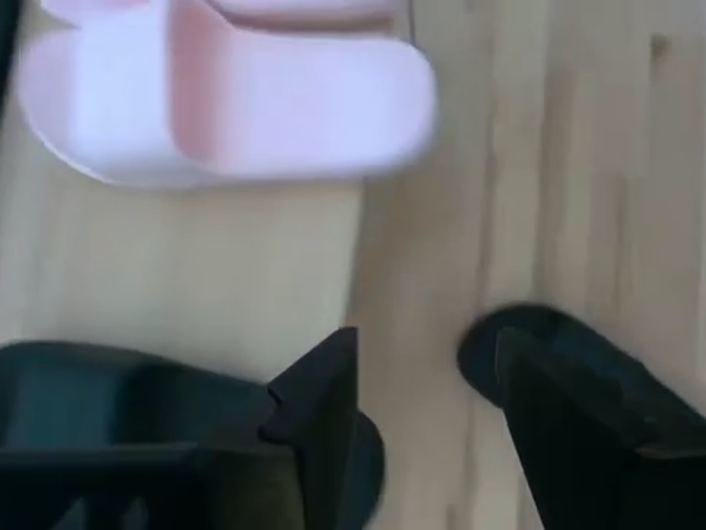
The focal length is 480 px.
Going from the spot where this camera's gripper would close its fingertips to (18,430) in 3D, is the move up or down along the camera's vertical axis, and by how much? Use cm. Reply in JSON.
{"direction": "down", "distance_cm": 6.5}

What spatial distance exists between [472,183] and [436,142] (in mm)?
51

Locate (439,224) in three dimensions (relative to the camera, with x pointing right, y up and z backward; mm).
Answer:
(78, 36, -423)

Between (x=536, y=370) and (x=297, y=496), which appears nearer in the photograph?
(x=297, y=496)

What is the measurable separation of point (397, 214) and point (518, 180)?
113 millimetres

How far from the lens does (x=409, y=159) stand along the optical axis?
260 millimetres

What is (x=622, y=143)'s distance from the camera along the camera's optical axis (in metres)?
0.408

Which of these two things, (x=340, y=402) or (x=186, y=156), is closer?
(x=340, y=402)

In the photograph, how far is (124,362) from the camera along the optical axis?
0.245 meters

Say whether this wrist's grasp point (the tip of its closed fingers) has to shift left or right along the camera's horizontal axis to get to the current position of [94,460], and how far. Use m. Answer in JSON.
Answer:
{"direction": "left", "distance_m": 0.038}

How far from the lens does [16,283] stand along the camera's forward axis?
480 millimetres

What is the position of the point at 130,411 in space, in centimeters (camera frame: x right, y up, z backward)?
(-10.7, -7.1, -23.6)

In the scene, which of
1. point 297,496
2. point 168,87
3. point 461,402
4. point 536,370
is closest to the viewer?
point 297,496

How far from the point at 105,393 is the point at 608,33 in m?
0.487

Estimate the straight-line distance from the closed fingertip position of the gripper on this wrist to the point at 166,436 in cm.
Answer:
19.1

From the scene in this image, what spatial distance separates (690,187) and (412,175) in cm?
24.5

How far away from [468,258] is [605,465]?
0.362 m

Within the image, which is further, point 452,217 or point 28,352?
point 452,217

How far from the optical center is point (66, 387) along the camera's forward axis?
246 millimetres

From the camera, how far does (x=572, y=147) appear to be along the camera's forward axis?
414mm

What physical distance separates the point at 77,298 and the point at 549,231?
44.2 centimetres

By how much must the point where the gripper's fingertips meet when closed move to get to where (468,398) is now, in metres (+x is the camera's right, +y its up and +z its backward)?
(0.081, -0.094, -0.292)

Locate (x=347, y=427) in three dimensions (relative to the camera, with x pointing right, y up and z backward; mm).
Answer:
(-1, -31, -91)

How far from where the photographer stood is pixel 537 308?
1.258 feet

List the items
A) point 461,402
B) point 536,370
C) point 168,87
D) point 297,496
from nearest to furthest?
point 297,496 → point 536,370 → point 168,87 → point 461,402

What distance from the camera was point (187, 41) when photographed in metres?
0.253

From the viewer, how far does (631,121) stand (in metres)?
0.409
